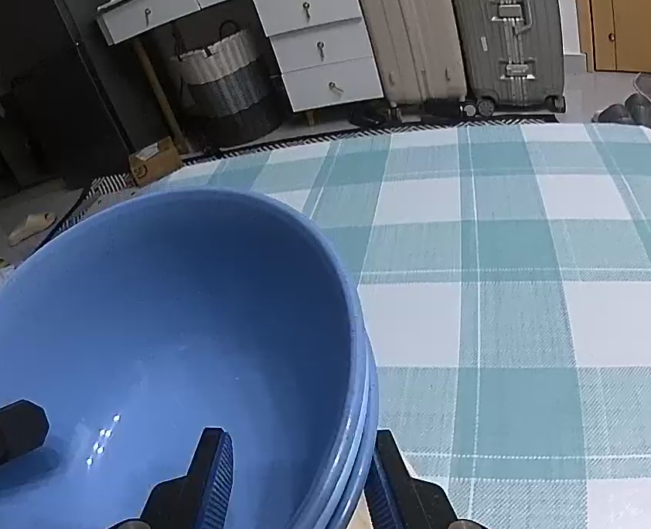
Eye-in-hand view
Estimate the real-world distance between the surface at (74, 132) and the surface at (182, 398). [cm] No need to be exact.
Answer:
Roughly 238 cm
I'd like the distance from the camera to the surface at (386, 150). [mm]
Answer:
Roughly 547 mm
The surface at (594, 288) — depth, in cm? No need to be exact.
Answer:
Roughly 32 cm
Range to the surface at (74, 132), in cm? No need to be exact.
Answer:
Roughly 209 cm
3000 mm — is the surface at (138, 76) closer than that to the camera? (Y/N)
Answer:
Y
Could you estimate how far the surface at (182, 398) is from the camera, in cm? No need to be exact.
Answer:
Roughly 17 cm
